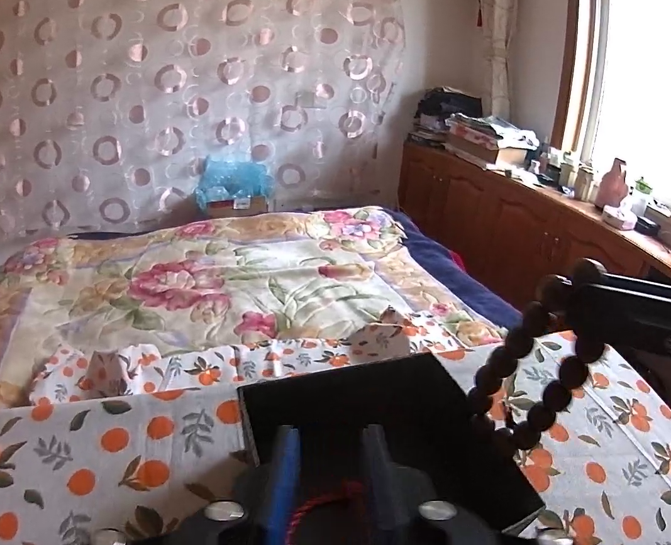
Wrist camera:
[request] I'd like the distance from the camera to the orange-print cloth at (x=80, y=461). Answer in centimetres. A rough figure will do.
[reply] 19
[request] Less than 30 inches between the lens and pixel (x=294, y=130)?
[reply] No.
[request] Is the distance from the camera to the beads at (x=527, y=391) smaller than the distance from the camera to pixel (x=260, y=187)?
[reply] Yes.
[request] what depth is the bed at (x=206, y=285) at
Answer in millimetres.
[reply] 958
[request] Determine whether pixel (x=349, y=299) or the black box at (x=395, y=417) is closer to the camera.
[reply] black box at (x=395, y=417)
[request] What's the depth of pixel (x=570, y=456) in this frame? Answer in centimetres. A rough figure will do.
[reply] 23
